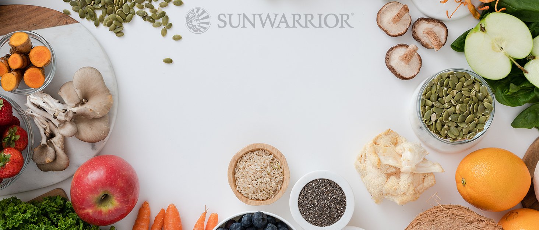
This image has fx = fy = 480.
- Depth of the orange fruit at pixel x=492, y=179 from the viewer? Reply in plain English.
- The orange fruit at pixel x=492, y=179 appears at a camera distance of 50.4 centimeters.
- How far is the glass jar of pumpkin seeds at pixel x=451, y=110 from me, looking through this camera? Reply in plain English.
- The distance between the lens and the glass jar of pumpkin seeds at pixel x=451, y=110 is 52.4 centimeters.
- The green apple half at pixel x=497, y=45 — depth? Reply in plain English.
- The distance from the camera to the green apple half at pixel x=497, y=45 is 52.2 centimeters.
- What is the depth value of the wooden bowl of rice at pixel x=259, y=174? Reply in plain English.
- The camera depth at the wooden bowl of rice at pixel x=259, y=174 is 52.8 centimeters.
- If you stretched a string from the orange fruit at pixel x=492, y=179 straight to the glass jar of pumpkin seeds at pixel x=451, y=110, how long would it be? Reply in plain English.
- The actual distance between the orange fruit at pixel x=492, y=179 and the glass jar of pumpkin seeds at pixel x=451, y=110 is close to 8.3 centimeters.
